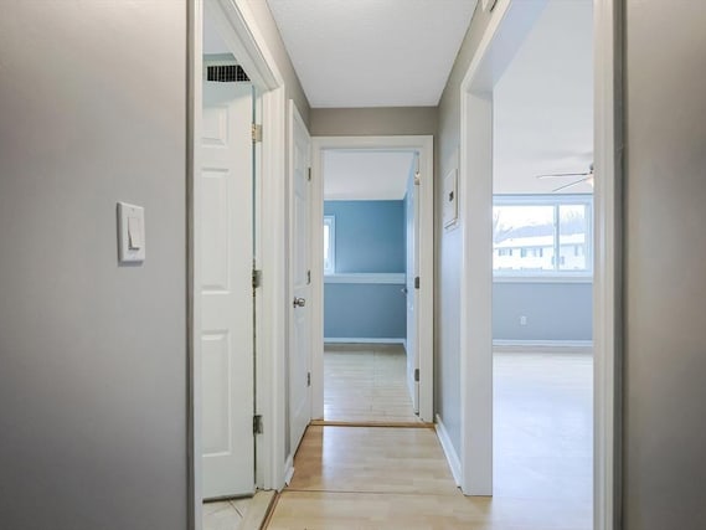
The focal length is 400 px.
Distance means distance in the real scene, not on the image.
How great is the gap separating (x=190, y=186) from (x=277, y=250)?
3.09 ft

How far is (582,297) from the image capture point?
5625 millimetres

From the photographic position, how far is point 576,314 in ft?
18.5

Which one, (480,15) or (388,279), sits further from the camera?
(388,279)

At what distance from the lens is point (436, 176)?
2.86 metres

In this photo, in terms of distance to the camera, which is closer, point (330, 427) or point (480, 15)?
point (480, 15)

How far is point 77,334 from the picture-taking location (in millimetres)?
652

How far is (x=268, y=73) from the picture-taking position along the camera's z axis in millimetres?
1807

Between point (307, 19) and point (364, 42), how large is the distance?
1.13ft

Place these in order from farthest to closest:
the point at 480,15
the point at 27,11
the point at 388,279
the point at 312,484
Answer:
1. the point at 388,279
2. the point at 312,484
3. the point at 480,15
4. the point at 27,11

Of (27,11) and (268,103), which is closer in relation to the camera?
(27,11)

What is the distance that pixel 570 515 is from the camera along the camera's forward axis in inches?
72.8

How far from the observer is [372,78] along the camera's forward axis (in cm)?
249

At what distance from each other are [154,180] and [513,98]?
2.66 m

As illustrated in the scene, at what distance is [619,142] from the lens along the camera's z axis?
0.83 meters

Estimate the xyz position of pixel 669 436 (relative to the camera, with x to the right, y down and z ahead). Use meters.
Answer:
(0.57, 0.31, 0.71)

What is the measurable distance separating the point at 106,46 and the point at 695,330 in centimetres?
112

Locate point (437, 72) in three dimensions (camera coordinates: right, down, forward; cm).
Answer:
(51, -117, 242)

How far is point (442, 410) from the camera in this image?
2.69 metres

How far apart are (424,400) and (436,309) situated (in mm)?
683

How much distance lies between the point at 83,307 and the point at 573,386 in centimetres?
434

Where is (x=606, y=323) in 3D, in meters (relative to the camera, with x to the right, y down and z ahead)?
(0.55, 0.13, 0.86)

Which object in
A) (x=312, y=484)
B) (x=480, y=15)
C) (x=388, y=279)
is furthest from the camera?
(x=388, y=279)
